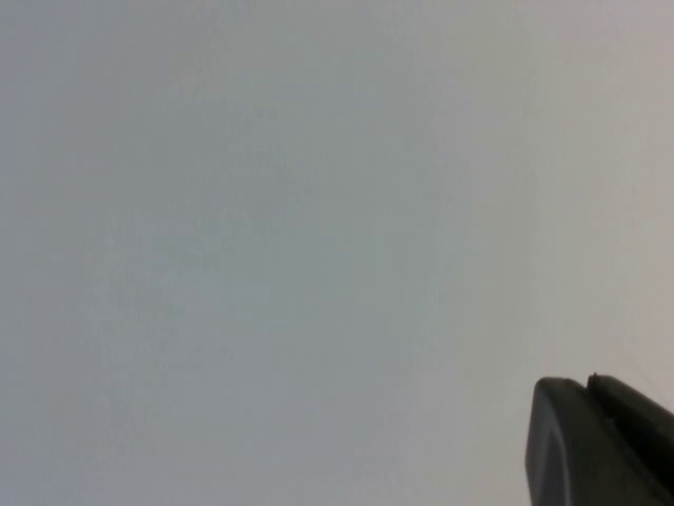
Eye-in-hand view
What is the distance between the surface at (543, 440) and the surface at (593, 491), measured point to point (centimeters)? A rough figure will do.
3 centimeters
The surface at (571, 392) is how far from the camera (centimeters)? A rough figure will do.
10 centimeters
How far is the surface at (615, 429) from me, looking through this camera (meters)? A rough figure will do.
0.09 meters
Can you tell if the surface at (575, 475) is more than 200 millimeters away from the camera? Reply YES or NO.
NO
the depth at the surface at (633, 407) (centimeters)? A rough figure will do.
10 centimeters
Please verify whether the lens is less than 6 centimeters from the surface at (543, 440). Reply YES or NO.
NO
